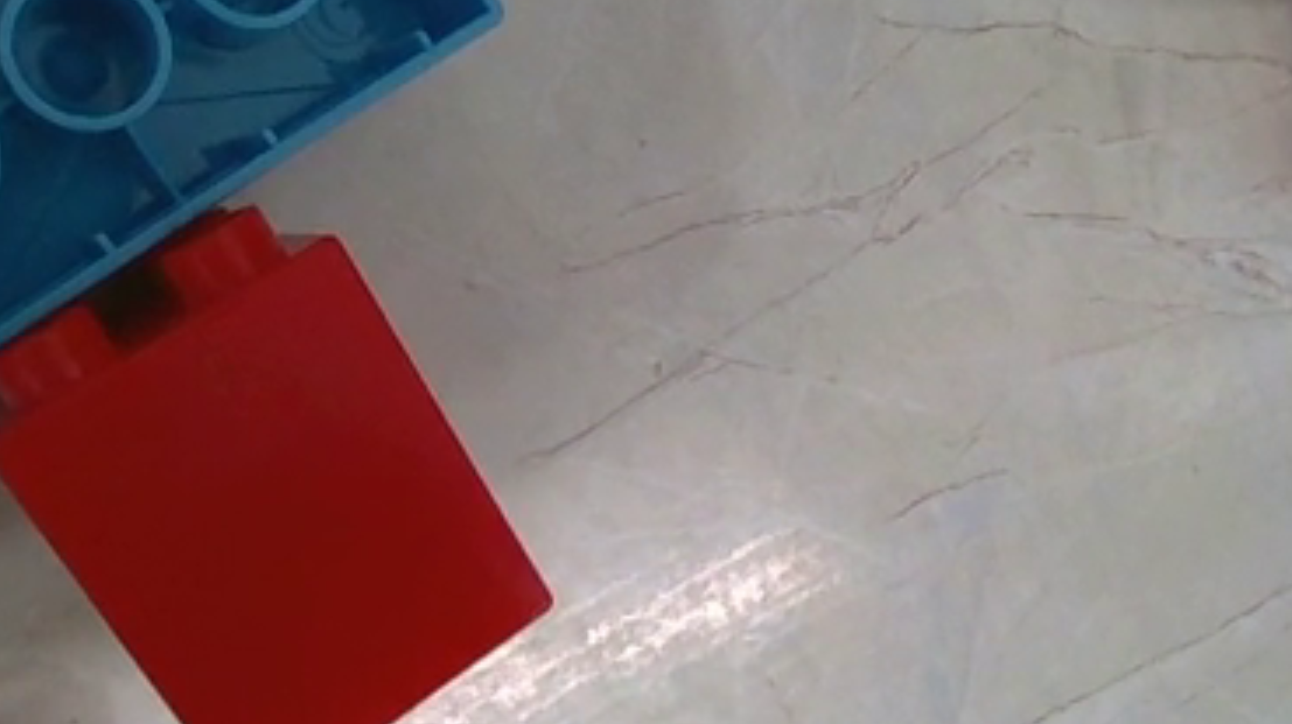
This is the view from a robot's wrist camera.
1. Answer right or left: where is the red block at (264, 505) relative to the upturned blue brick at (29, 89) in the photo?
right
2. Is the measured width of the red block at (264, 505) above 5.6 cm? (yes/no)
no
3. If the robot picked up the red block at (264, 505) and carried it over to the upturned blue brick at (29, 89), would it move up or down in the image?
up
